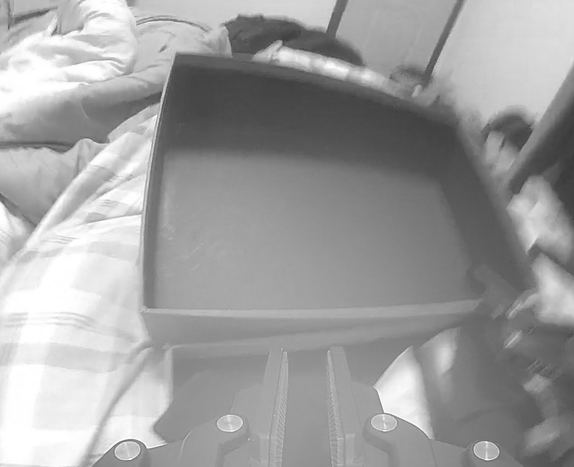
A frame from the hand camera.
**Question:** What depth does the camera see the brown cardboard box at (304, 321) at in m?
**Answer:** 0.181 meters

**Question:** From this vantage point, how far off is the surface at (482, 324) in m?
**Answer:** 0.225 meters

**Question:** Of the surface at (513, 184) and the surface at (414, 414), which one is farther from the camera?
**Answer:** the surface at (513, 184)

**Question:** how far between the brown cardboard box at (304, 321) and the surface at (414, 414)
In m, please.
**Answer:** 0.108 meters

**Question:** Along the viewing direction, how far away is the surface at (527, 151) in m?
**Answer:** 1.105 meters

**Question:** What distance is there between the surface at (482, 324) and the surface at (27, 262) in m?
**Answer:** 0.364 meters

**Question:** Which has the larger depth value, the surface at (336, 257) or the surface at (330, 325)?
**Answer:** the surface at (336, 257)

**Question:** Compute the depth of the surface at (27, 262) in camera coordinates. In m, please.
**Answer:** 0.208 meters

